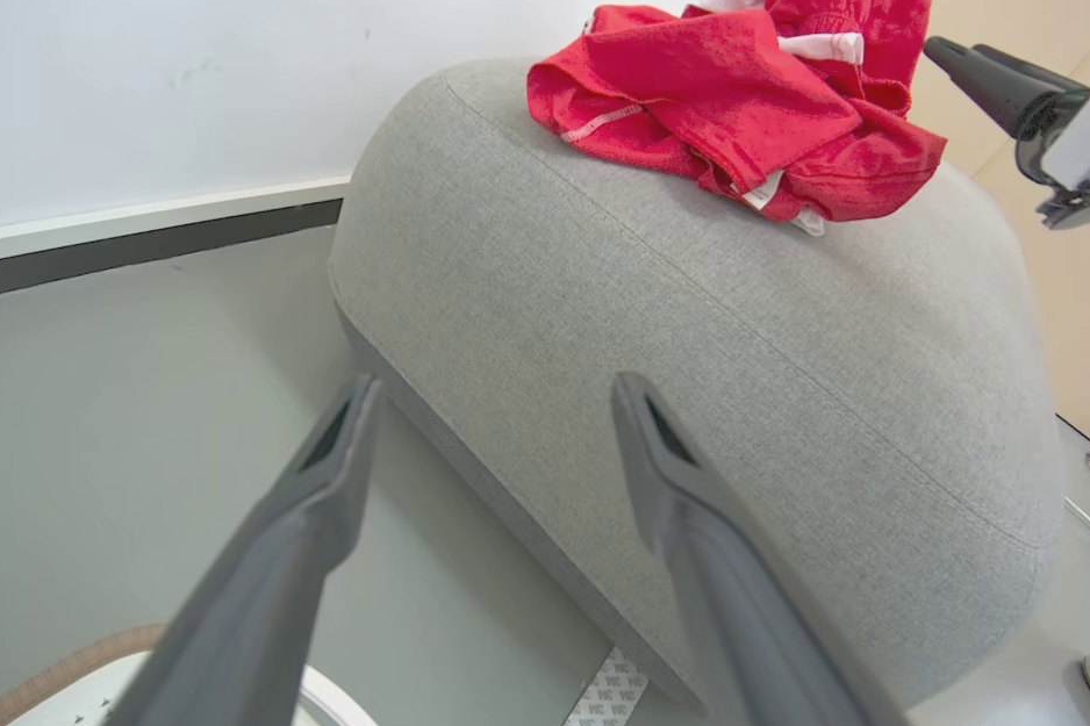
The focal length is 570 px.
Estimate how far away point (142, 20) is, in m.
0.457
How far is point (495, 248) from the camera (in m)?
0.389
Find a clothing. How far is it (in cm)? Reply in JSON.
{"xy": [741, 78], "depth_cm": 34.8}
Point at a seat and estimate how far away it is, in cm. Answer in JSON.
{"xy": [702, 322], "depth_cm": 33.5}
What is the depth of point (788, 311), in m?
0.333
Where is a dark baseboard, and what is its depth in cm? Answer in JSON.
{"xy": [30, 264], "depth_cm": 52.3}
